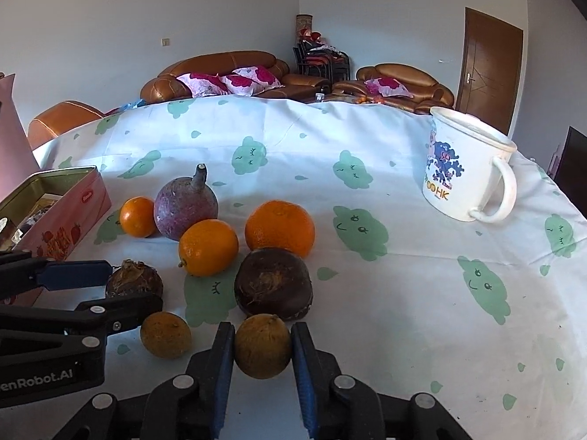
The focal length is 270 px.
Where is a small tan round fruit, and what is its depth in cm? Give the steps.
Pixel: (263, 347)
Edges: (262, 313), (262, 379)
Size in pixels = 379 − 313 = 66 px
True size ≈ 2.8 cm
Distance = focal length × true size ÷ size in pixels = 270 × 2.8 ÷ 66 = 11.5 cm
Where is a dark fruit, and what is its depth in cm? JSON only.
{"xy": [134, 281], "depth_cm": 15.2}
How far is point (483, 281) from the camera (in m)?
0.161
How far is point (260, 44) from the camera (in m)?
2.786
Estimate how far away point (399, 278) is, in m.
0.170
